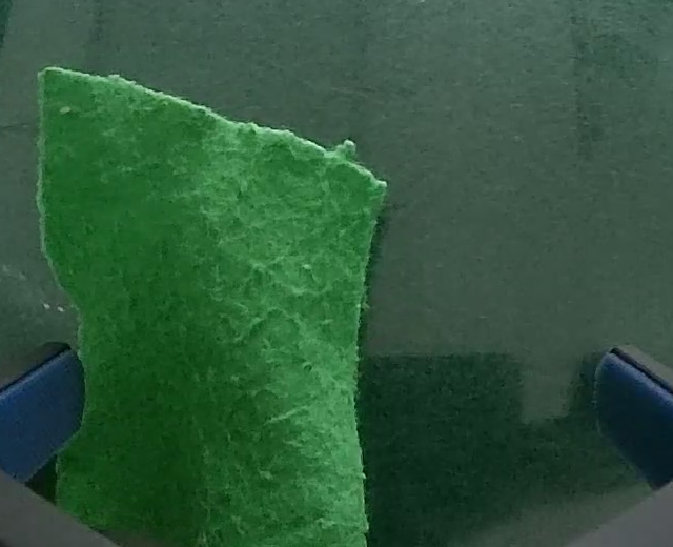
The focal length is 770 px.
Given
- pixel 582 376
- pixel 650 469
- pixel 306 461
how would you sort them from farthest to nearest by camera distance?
pixel 582 376
pixel 306 461
pixel 650 469

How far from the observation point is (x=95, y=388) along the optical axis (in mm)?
145

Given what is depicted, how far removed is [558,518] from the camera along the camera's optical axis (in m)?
0.152

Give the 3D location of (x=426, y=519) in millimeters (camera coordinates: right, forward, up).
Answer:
(18, 155, -51)

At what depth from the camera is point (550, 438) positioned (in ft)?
0.509

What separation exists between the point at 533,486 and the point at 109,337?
0.089 m

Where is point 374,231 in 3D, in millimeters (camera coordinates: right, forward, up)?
(8, 166, 9)

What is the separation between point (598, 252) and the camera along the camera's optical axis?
160mm

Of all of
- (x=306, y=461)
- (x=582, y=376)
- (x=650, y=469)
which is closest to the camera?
(x=650, y=469)

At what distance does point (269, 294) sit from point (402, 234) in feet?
0.119

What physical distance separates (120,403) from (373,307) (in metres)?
0.055

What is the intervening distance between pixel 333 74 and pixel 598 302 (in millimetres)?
77

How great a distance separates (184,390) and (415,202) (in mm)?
63

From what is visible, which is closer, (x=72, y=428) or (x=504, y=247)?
(x=72, y=428)

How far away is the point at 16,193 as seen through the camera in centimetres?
17.6

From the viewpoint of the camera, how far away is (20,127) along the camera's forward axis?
17.9cm

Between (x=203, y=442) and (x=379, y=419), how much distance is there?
0.039 metres

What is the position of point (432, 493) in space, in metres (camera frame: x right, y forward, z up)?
(0.019, 0.156, -0.045)

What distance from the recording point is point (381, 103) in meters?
0.170

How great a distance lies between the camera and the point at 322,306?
0.148 meters

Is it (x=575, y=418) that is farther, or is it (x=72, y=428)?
(x=575, y=418)

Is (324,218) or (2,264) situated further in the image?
(2,264)

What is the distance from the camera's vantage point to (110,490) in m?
0.144
